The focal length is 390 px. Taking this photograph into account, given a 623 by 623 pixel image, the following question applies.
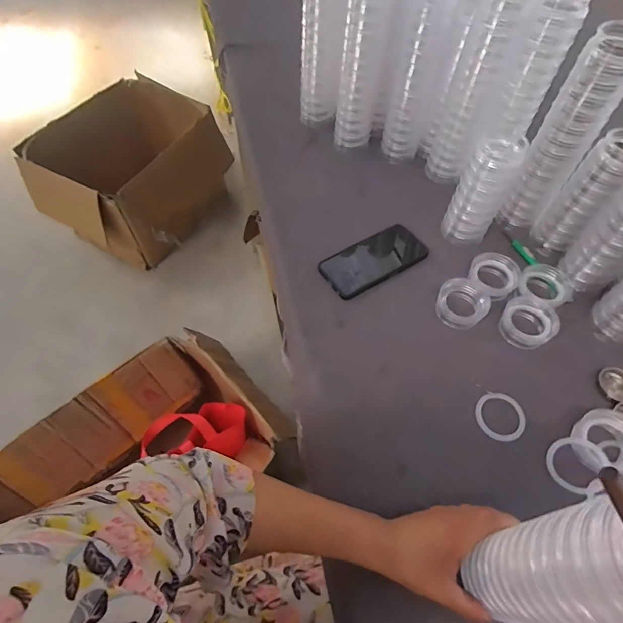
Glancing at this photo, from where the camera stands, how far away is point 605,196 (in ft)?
1.743

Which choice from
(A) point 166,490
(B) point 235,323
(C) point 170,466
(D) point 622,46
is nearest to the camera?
(A) point 166,490

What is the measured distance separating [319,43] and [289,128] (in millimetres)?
158

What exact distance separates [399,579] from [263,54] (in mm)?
982

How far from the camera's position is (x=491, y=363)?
554 mm

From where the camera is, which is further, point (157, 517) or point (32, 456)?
point (32, 456)

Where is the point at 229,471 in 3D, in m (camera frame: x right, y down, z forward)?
(-0.079, 0.154, 0.379)

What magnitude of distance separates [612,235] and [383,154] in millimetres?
404

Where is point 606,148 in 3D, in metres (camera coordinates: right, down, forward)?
(0.376, -0.207, 0.501)

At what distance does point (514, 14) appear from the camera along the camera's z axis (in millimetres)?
505

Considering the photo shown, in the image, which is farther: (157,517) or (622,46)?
(622,46)

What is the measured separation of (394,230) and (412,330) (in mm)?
164

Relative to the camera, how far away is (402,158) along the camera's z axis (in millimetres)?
750

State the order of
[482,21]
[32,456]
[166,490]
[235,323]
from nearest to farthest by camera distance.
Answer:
[166,490], [482,21], [32,456], [235,323]

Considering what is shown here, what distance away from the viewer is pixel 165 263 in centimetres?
152.5

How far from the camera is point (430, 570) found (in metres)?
0.344

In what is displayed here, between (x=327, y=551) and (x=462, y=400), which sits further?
(x=462, y=400)

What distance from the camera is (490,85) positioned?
1.919 ft

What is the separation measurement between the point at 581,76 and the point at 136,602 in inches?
26.07

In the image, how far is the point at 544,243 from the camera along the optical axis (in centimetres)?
63.0

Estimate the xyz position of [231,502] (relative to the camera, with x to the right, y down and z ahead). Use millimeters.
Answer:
(-73, 174, 360)

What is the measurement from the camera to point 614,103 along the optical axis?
0.481 m

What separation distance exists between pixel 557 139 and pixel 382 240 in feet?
0.872
